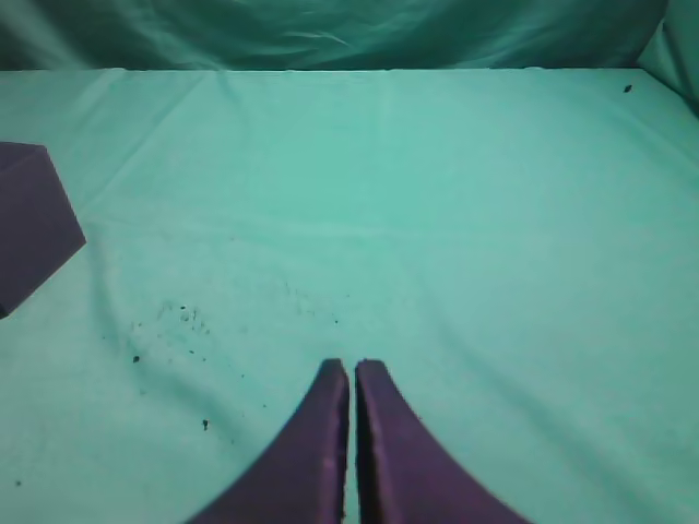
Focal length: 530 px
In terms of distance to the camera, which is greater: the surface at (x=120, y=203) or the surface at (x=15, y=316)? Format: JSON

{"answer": "surface at (x=120, y=203)"}

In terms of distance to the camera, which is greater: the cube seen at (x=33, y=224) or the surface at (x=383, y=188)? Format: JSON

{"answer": "surface at (x=383, y=188)"}

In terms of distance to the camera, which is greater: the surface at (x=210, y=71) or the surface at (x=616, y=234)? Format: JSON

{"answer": "surface at (x=210, y=71)"}

